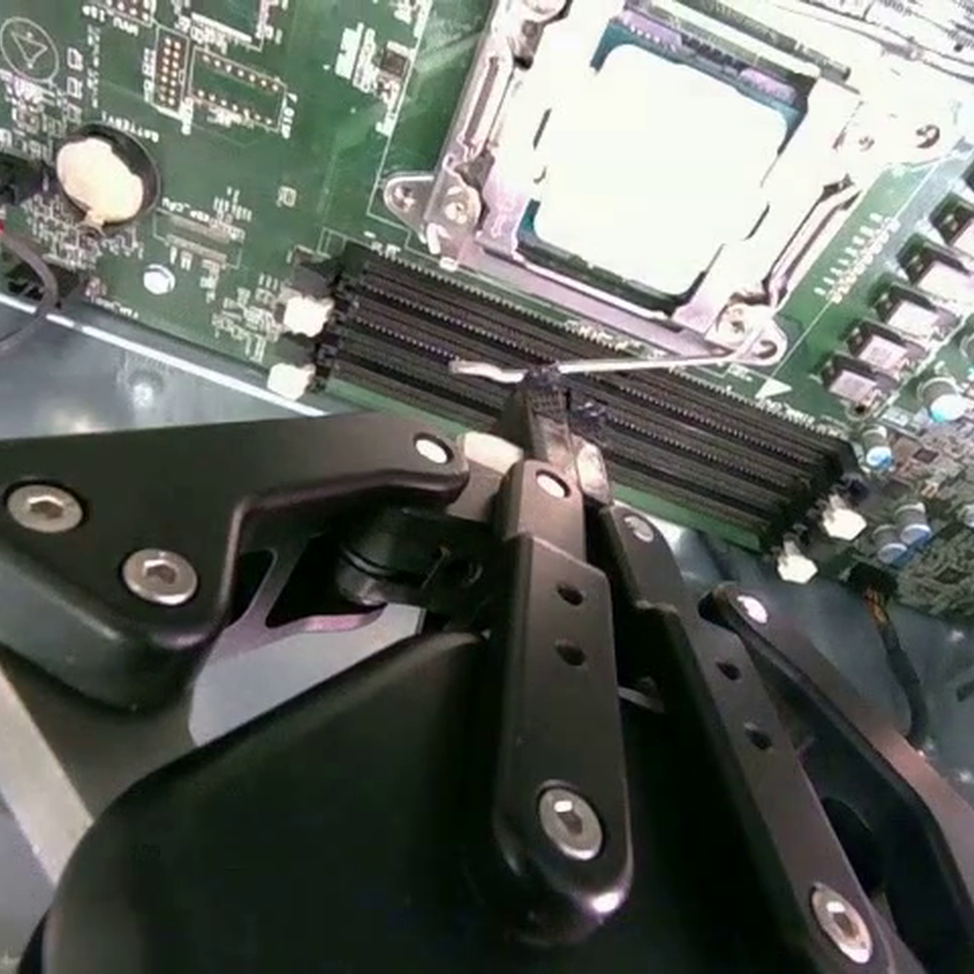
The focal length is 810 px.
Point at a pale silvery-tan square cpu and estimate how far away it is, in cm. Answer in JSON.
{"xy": [656, 145], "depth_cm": 16.1}
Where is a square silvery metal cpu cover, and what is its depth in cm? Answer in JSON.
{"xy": [479, 120], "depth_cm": 16.3}
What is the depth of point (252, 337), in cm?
21.4
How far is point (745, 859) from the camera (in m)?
0.069
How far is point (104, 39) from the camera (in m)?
0.167
